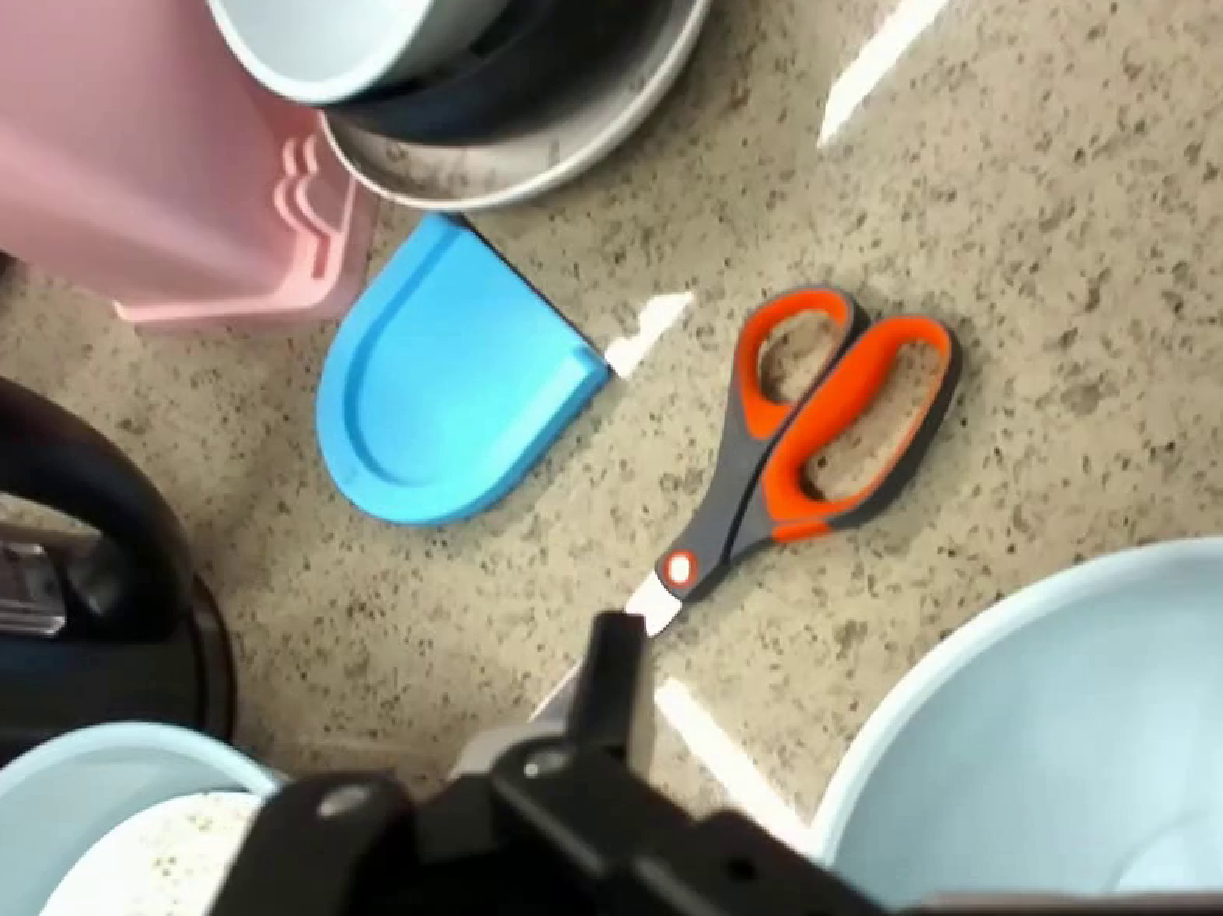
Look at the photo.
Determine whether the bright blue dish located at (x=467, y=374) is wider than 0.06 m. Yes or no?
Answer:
yes
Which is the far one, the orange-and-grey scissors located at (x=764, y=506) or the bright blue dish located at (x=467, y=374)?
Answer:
bright blue dish
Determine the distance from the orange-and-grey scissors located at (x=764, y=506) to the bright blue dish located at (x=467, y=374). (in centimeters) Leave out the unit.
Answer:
13.8
